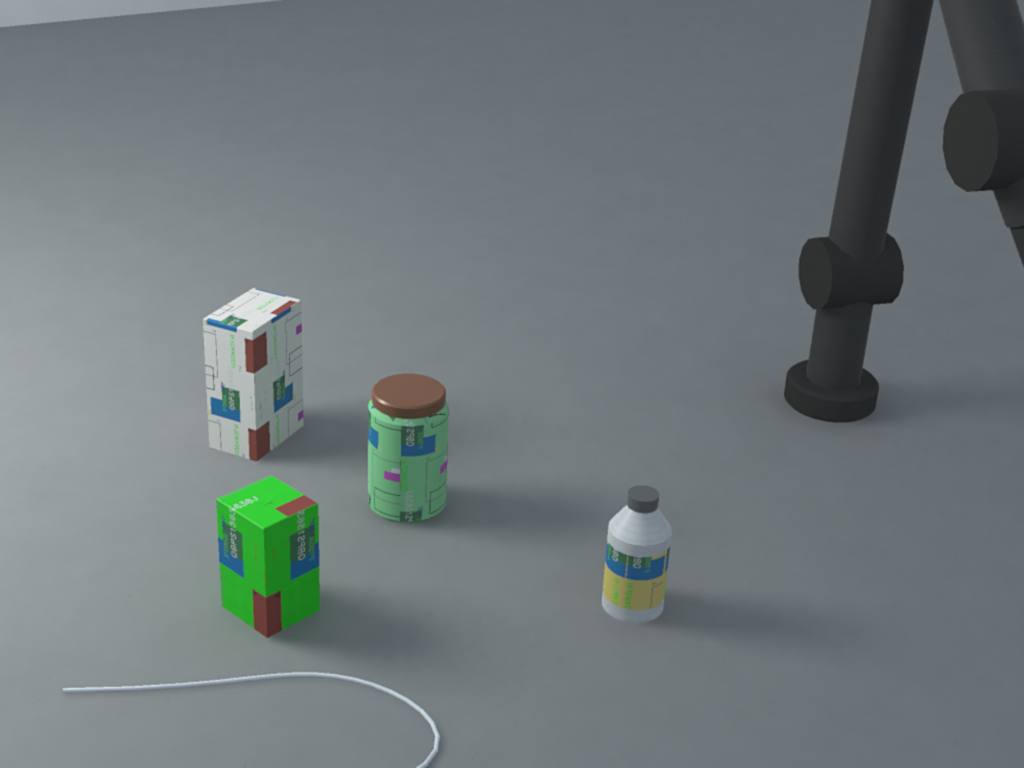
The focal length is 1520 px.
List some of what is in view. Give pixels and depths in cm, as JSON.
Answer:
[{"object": "bottle", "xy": [637, 558], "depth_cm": 144.9}]

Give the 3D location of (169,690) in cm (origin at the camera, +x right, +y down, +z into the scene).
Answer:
(-30.7, 27.4, 136.2)

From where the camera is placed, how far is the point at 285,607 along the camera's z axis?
1438mm

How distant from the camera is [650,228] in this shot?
2.416 meters

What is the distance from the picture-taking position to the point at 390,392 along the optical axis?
158.2 cm

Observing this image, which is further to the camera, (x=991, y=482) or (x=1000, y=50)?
(x=991, y=482)

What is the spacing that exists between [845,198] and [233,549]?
819 mm

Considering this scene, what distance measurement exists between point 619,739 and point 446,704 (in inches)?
6.21

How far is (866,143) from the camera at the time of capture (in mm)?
1721

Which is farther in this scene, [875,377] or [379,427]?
[875,377]

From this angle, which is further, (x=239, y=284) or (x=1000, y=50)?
(x=239, y=284)

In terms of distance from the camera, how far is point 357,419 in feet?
5.970

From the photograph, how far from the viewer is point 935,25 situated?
369.7cm

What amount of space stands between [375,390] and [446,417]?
79 mm

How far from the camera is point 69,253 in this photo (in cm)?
222.2

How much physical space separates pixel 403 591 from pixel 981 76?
28.71 inches

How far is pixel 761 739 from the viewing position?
52.75 inches

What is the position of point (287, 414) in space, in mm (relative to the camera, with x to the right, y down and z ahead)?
(-259, 35, 1758)
